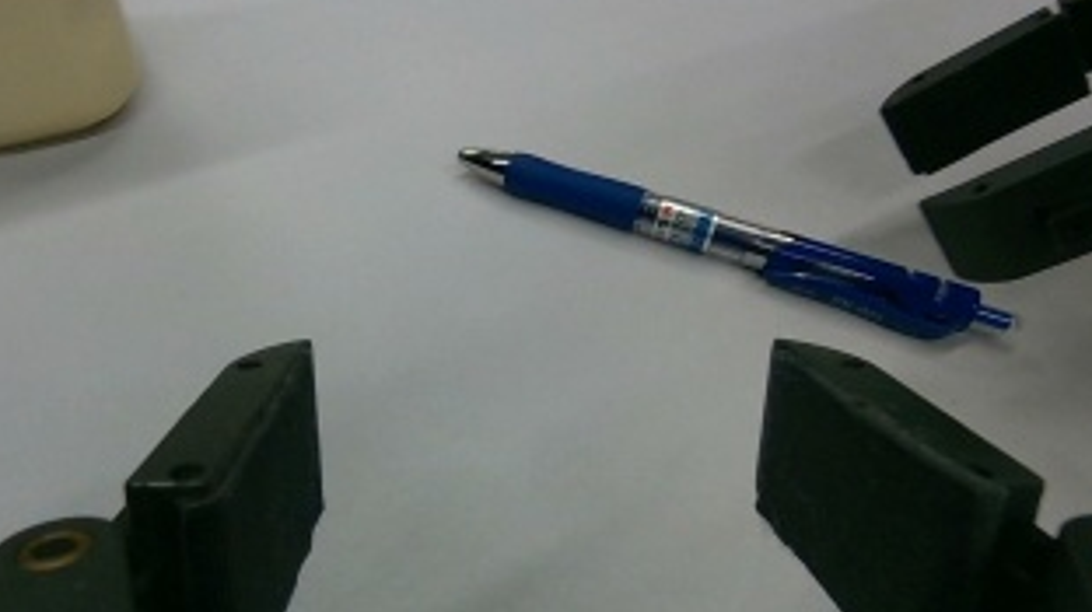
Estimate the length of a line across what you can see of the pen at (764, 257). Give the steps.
Actual size ≈ 14.9 cm
Edge pixels: (469, 171), (1006, 329)
Size in the image = √((1006 − 469)² + (329 − 171)²) = 560 px
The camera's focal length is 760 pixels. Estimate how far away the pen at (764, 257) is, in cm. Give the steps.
Depth = focal length × actual size / size in the image = 760 × 14.9 / 560 = 20.2 cm
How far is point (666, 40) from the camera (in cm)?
28.9
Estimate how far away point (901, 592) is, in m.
0.075
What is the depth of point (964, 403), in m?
0.182
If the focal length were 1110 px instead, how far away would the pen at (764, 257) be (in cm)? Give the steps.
Depth = focal length × actual size / size in the image = 1110 × 14.9 / 560 = 29.5 cm
